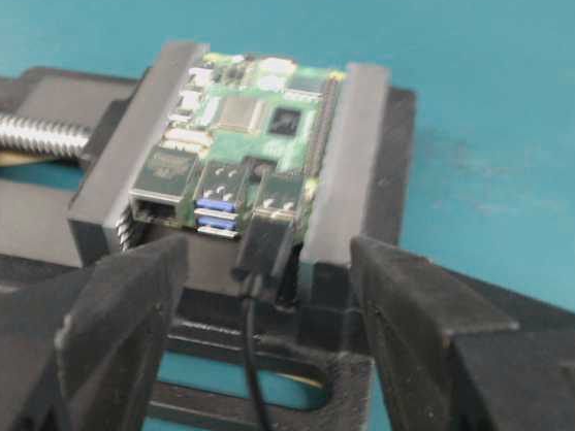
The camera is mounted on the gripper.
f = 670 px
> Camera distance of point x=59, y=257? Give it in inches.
8.5 inches from the camera.
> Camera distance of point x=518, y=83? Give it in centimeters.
Estimated at 32.5 centimeters.
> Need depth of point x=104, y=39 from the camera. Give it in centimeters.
Somewhere near 33.6 centimeters.
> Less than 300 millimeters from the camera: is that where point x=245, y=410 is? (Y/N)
Y.
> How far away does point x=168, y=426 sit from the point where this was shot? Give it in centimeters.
Estimated at 21.2 centimeters.
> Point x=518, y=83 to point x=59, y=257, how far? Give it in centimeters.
Straight line: 22.8 centimeters.
